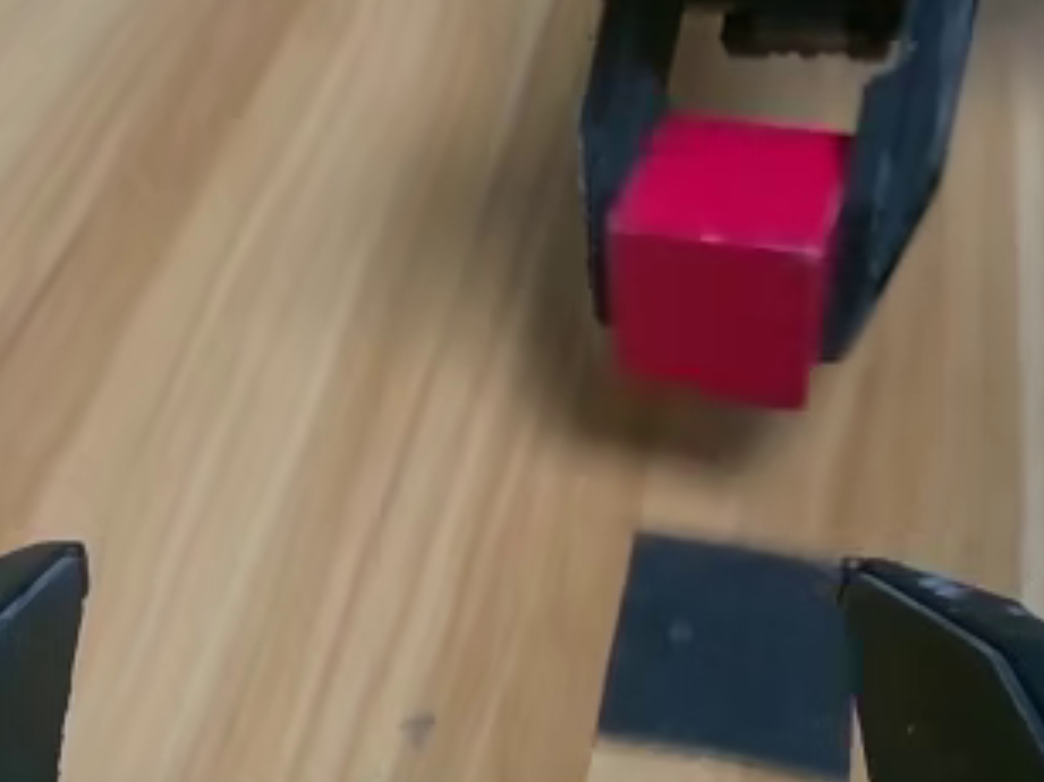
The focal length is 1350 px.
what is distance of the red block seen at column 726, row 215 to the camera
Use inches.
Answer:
10.4 in
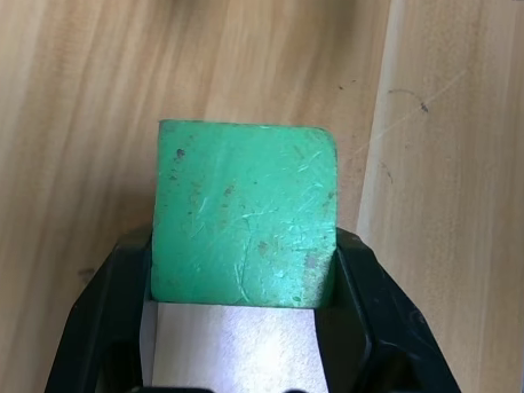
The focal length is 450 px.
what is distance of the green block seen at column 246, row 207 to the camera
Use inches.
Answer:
3.8 in
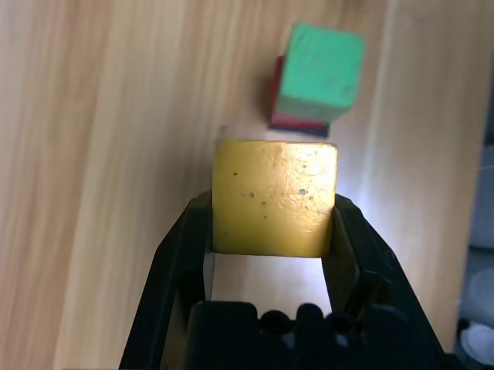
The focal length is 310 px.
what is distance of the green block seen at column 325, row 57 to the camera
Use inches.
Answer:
6.4 in
